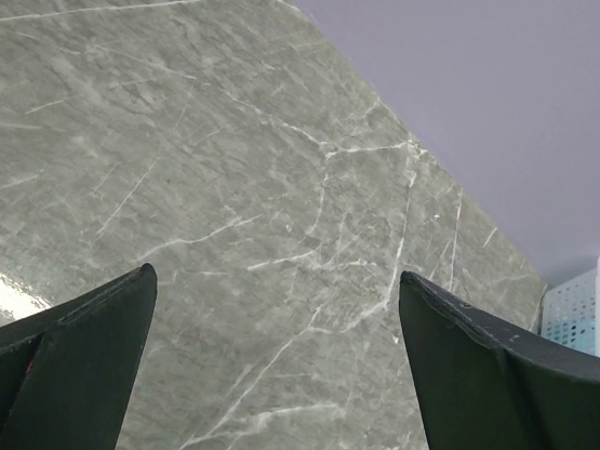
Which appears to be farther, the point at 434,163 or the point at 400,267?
the point at 434,163

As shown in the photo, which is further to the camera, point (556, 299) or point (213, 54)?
point (556, 299)

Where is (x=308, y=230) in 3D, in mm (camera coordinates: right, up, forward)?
(9, -6, 446)

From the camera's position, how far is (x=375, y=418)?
425mm

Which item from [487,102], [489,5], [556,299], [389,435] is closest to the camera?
[389,435]

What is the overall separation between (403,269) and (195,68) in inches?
12.86

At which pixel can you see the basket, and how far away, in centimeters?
(588, 309), 59.0 centimeters

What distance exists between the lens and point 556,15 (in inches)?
17.63

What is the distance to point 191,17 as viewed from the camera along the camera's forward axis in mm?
440

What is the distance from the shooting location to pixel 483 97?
1.777ft

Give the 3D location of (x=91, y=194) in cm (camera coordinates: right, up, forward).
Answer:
(-16.4, 2.4, 32.8)

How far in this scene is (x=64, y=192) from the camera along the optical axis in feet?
1.04

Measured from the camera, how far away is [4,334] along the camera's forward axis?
0.283 ft

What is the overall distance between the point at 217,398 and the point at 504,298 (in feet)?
1.55

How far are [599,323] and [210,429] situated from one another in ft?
1.71

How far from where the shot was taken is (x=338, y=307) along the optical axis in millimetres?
439

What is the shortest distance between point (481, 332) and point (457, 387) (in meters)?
0.02

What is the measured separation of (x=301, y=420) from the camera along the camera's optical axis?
1.231 feet
